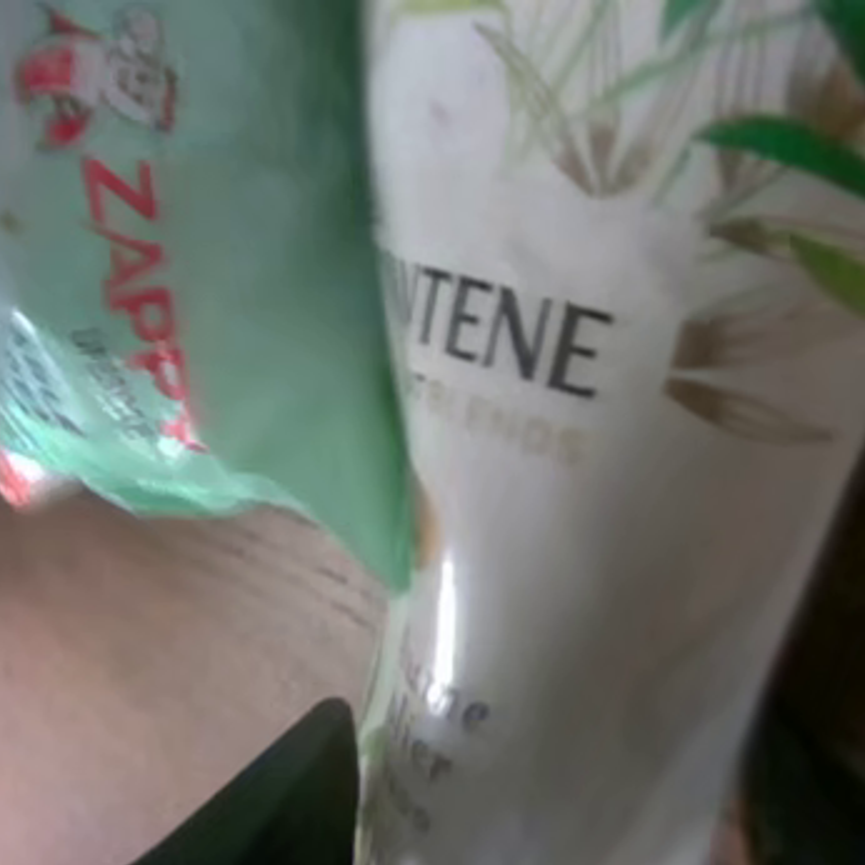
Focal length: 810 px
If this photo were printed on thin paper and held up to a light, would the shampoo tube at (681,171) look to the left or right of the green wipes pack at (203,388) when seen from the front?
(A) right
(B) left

A

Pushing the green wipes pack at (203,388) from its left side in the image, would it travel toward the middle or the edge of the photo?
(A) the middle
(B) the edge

A

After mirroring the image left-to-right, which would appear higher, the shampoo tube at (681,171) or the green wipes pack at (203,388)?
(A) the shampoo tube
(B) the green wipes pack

A

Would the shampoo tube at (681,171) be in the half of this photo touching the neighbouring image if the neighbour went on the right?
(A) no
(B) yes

B

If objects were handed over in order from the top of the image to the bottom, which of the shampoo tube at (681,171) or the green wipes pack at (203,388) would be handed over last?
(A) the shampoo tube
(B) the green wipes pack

B

